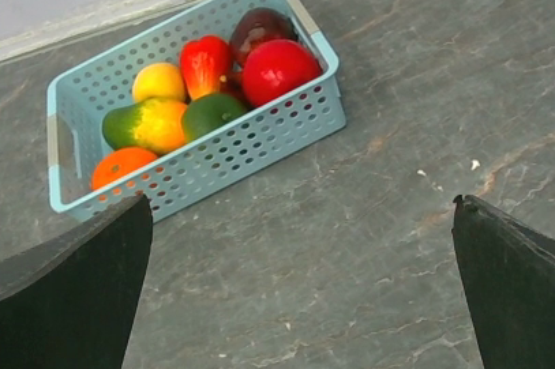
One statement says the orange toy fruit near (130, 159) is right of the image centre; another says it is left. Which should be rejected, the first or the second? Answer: The first.
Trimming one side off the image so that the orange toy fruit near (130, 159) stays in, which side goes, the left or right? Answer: Right.
